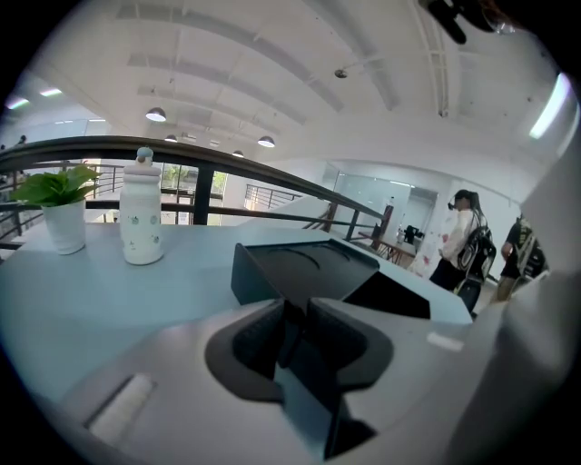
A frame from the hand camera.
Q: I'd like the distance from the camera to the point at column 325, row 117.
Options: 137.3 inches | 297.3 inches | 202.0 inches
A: 137.3 inches
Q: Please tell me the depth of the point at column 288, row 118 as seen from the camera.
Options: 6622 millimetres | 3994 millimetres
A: 3994 millimetres
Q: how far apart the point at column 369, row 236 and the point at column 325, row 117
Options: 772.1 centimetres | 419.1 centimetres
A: 419.1 centimetres
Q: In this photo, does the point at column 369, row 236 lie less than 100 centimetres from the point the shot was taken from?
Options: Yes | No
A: No
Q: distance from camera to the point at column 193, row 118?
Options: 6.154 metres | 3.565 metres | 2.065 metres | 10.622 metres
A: 3.565 metres
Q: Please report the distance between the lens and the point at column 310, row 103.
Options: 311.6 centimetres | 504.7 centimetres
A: 311.6 centimetres
